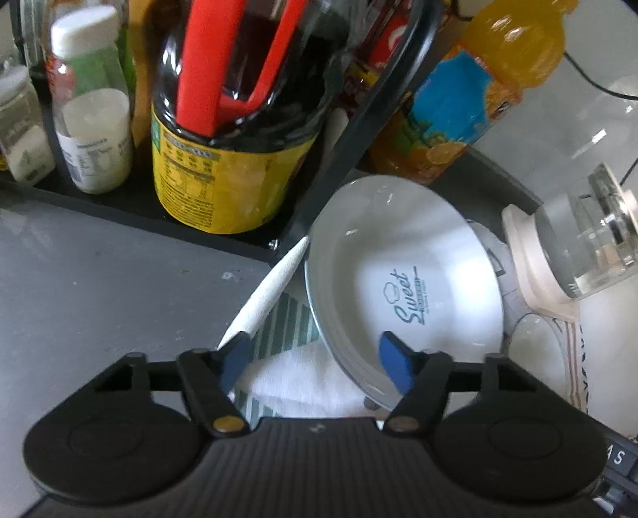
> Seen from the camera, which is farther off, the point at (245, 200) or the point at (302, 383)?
The point at (302, 383).
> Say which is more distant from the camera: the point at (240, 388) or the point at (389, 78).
The point at (240, 388).
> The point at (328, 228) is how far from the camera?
22 centimeters.
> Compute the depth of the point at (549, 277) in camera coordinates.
32 centimeters.
